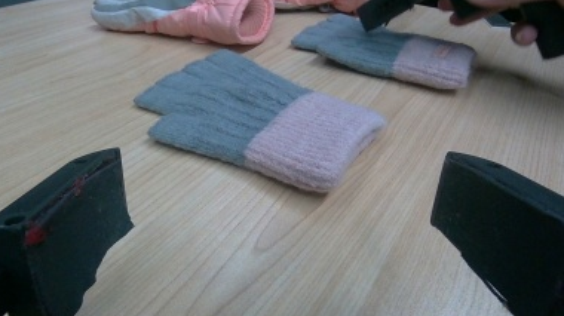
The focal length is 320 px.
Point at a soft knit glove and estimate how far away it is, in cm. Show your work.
Location: (426, 61)
Opposite edges: (302, 31), (469, 72)
Size in the image = sqrt((469 - 302)^2 + (72 - 31)^2) = 172 px
True size ≈ 15.1 cm
Distance from the camera = focal length * true size / size in the image = 320 * 15.1 / 172 = 28.1 cm
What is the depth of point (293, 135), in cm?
17.9
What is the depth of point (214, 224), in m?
0.15
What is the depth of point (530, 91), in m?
0.25
